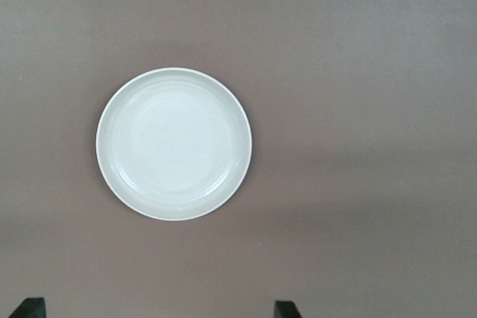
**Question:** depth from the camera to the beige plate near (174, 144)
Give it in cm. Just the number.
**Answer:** 51.5

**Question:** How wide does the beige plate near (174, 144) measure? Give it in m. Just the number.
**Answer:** 0.200

